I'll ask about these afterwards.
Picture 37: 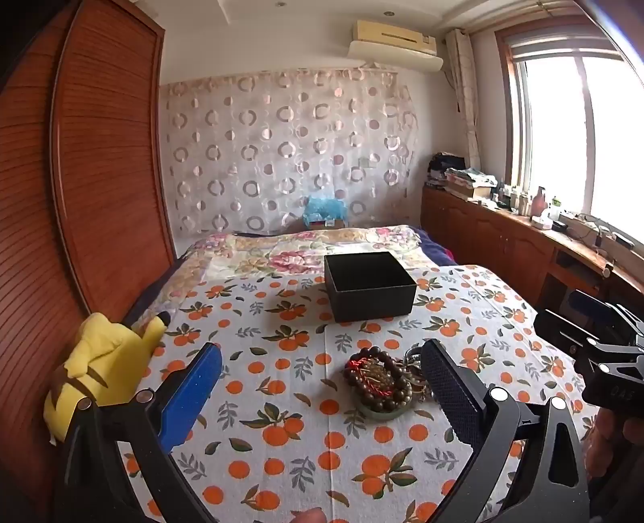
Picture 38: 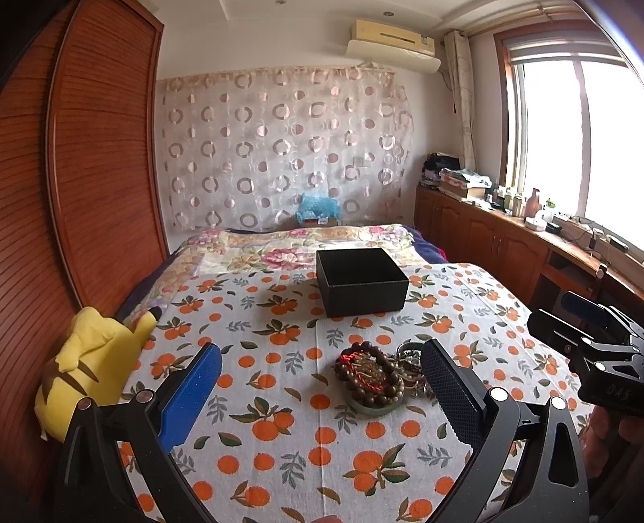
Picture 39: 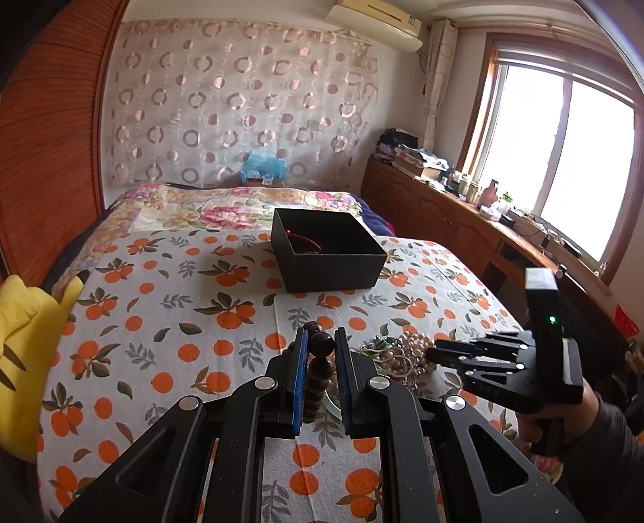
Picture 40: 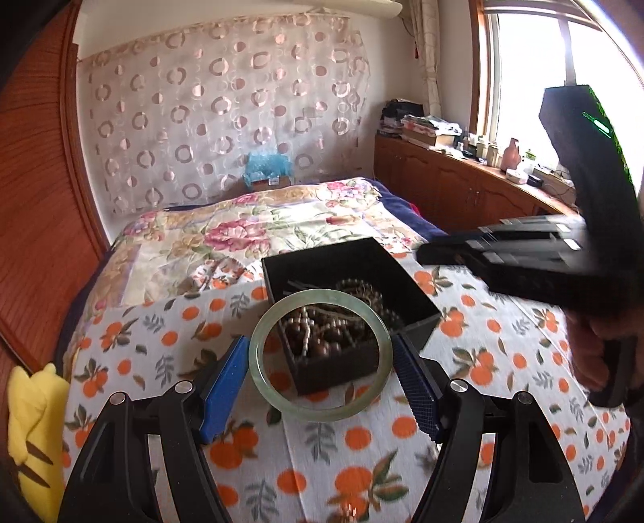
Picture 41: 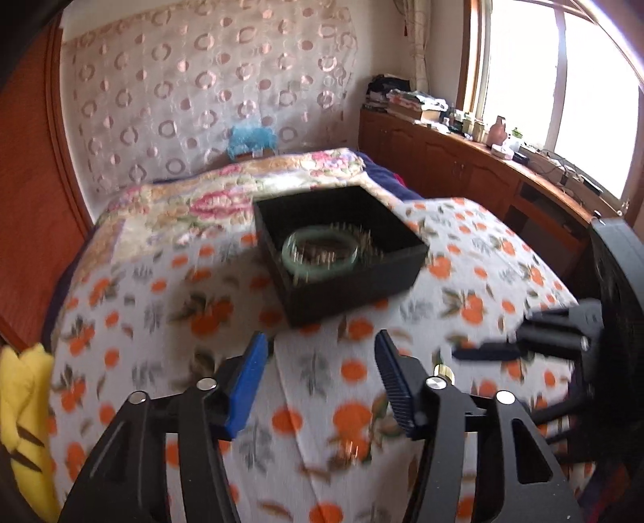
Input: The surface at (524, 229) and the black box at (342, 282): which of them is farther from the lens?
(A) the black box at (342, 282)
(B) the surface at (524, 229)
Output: (B) the surface at (524, 229)
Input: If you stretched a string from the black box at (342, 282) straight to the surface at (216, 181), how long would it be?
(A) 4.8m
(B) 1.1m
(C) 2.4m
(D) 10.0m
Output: (B) 1.1m
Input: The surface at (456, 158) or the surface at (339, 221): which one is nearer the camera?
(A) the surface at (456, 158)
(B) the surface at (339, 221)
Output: (B) the surface at (339, 221)
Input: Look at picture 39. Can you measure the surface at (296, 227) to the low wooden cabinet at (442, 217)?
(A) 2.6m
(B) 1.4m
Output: (B) 1.4m
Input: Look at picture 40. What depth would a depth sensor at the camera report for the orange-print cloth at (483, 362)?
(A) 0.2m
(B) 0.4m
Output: (A) 0.2m
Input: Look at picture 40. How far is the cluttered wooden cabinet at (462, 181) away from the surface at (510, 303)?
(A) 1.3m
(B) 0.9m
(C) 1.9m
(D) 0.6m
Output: (A) 1.3m
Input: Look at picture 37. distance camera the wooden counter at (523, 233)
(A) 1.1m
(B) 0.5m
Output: (A) 1.1m
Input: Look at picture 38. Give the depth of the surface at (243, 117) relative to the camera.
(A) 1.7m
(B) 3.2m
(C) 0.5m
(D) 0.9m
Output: (A) 1.7m
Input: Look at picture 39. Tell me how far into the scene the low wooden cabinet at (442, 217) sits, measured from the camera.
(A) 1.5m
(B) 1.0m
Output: (A) 1.5m
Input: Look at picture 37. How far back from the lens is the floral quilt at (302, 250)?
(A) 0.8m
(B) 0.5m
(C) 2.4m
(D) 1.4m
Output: (D) 1.4m
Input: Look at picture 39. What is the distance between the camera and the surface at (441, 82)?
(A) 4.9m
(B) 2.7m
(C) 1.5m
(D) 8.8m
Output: (C) 1.5m
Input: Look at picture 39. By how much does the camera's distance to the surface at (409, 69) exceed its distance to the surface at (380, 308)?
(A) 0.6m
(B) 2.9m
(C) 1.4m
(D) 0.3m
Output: (C) 1.4m
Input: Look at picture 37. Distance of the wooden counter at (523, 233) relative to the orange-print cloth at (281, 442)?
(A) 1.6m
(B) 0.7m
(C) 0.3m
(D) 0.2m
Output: (A) 1.6m
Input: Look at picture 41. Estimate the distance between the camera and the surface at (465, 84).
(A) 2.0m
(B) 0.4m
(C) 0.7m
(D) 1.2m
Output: (D) 1.2m
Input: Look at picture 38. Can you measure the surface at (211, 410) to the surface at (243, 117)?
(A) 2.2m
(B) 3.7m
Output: (A) 2.2m
